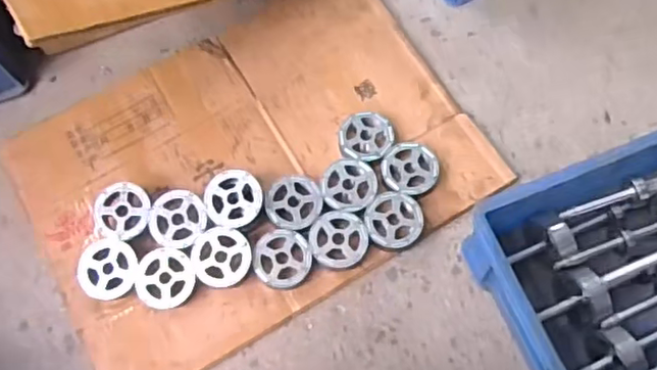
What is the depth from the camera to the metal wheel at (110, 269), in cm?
85.8
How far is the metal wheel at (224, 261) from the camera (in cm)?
84.2
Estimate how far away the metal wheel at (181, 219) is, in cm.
85.9
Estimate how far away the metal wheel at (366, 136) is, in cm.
91.5
